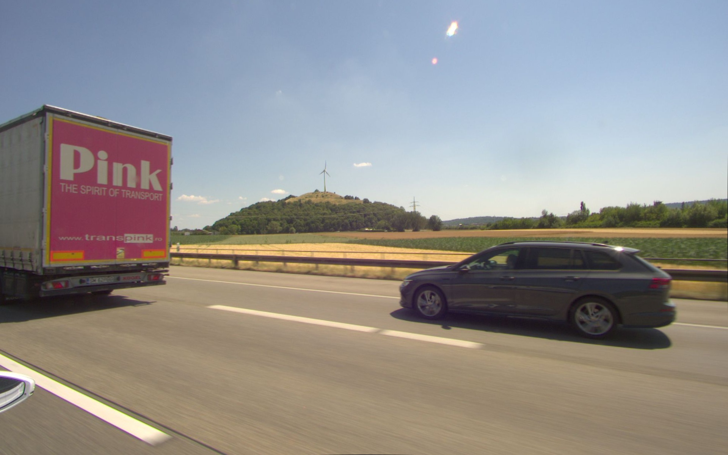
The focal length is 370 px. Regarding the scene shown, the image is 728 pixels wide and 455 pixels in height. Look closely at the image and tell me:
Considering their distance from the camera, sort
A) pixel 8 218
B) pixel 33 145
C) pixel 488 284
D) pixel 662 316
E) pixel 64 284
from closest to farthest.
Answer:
pixel 662 316
pixel 488 284
pixel 64 284
pixel 33 145
pixel 8 218

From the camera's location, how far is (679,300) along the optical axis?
5182 millimetres

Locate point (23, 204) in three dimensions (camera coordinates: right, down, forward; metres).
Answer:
(-7.19, -0.62, 7.85)

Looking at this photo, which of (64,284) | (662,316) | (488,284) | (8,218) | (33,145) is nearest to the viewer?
(662,316)

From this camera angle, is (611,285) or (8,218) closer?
(611,285)

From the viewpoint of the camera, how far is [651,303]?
536 cm

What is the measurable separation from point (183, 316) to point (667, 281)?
8271mm

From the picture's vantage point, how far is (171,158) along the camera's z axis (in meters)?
8.45

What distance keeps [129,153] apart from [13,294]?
4.13 meters

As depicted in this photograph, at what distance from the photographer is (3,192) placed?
8.48 m

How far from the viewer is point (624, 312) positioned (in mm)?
5581

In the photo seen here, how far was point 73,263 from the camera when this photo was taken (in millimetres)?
6747

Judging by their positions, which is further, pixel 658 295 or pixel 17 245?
pixel 17 245

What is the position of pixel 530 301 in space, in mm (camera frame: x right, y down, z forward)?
(2743, 1066, 6142)

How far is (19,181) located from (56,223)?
7.58 feet

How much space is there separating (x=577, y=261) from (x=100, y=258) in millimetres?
8532

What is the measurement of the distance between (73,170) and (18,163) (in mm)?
2595

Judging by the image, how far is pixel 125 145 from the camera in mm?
7621

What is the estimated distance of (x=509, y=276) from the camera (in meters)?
6.33

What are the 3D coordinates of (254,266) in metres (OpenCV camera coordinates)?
(-5.69, 1.59, 19.24)

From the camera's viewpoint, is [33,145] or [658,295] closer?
[658,295]

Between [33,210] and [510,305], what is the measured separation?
30.9ft

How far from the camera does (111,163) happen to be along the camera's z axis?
7367mm
